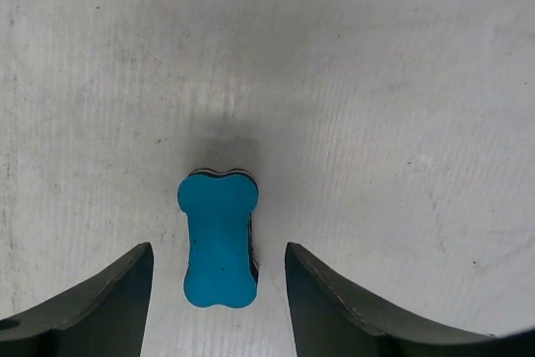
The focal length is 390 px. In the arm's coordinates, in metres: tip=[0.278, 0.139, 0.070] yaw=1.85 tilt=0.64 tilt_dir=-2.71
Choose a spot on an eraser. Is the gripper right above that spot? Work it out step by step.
Eraser: pixel (220, 240)
Where the gripper would land: (228, 222)
Gap right in the picture: about -0.004 m
Gap up in the picture: about -0.010 m
Picture right, in the arm's axes = (cos(yaw), sin(yaw)) = (cos(1.85), sin(1.85)) = (-0.276, 0.961)
Picture up, in the arm's axes = (-sin(yaw), cos(yaw)) = (-0.961, -0.276)
Move = gap right * picture right + gap up * picture up = -0.004 * (-0.276, 0.961) + (-0.010) * (-0.961, -0.276) = (0.011, -0.001) m
Goal = tip + move = (0.278, 0.139) + (0.011, -0.001) = (0.289, 0.138) m
Distance to move = sqrt(0.011^2 + (-0.001)^2) = 0.011 m
Lined up (within 0.02 m)? 0.011 < 0.02, so yes
